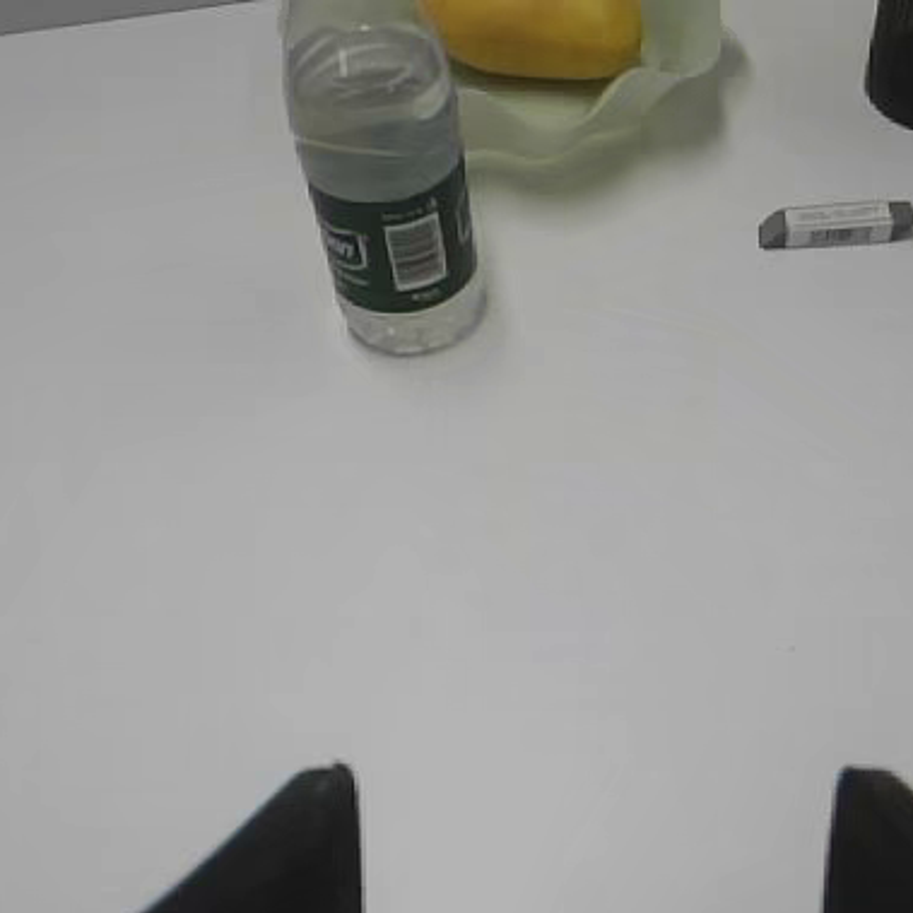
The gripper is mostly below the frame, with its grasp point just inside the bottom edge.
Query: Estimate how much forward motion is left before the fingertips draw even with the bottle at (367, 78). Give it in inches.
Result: It's 13.0 in.
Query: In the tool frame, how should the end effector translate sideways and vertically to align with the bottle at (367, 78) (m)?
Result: The gripper should go 0.072 m left and 0.076 m up.
